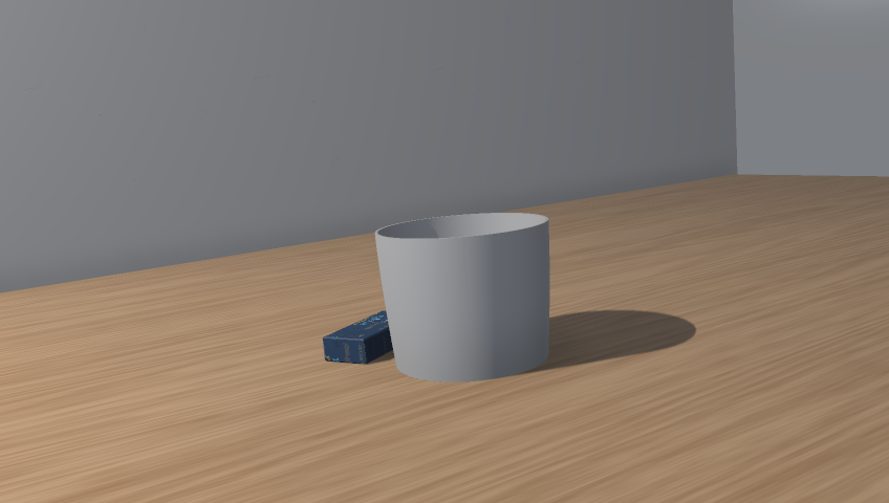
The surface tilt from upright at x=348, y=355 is 0°.
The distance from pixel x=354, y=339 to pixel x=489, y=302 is 10.2 cm.
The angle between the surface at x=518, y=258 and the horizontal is 87°.
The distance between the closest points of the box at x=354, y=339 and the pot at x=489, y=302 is 1.1 cm.
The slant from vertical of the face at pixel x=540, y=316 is 4°.
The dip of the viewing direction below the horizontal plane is 9°.
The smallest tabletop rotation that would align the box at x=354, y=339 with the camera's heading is 29°.
